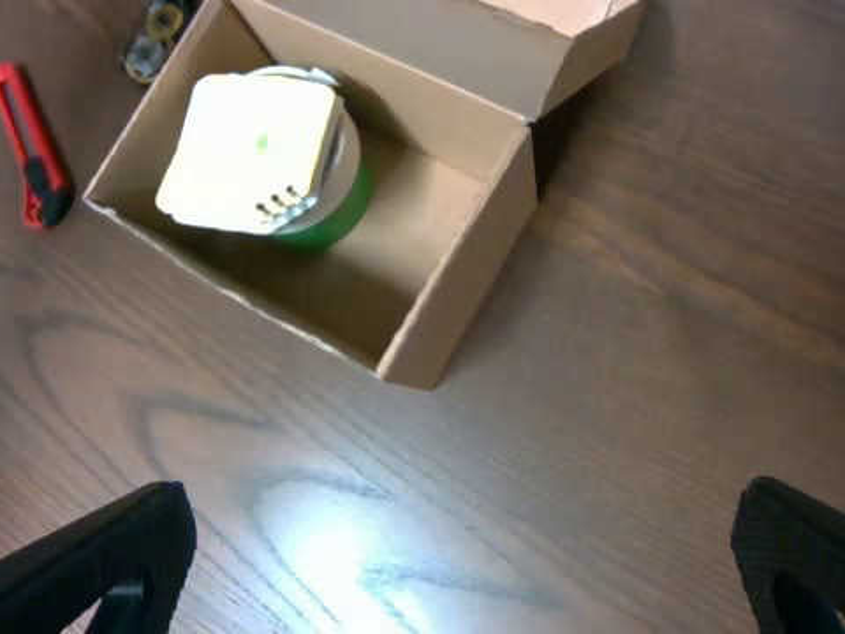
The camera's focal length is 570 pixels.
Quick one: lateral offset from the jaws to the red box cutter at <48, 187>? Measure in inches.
Something like 11.7 in to the left.
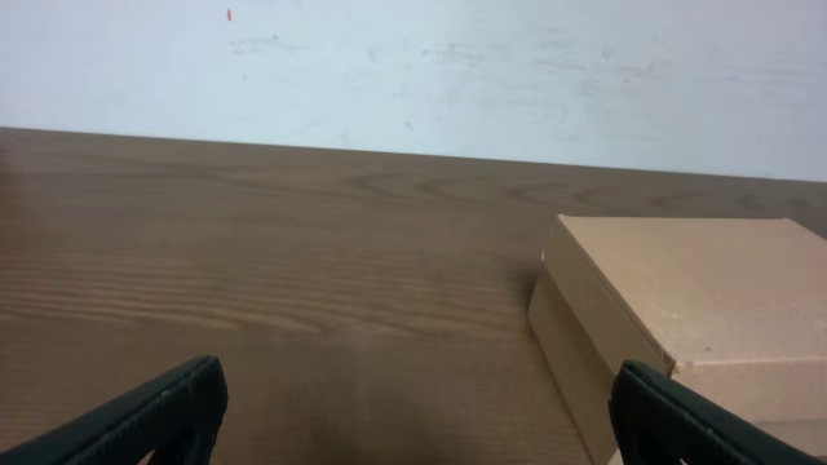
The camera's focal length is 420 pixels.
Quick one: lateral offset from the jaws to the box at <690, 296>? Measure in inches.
Something like 5.9 in to the right.
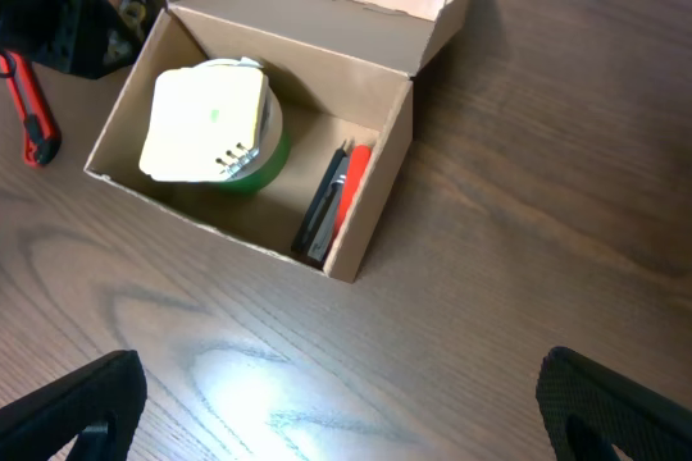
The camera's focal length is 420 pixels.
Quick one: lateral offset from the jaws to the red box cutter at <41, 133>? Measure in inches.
Something like 11.6 in to the left.
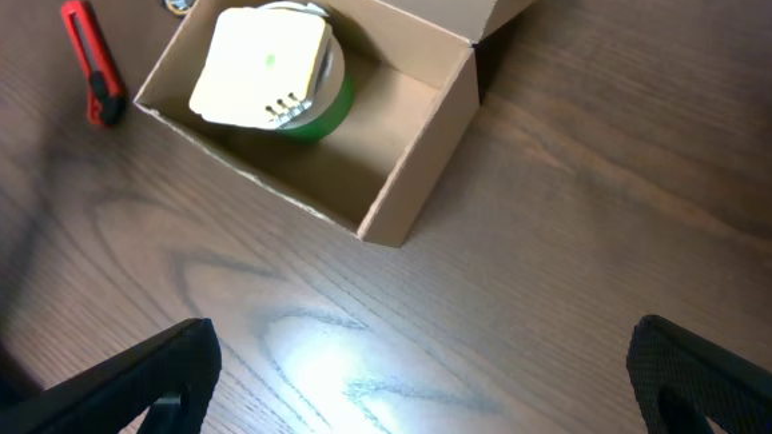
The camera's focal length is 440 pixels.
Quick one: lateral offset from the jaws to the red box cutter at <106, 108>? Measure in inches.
Something like 11.7 in to the left.
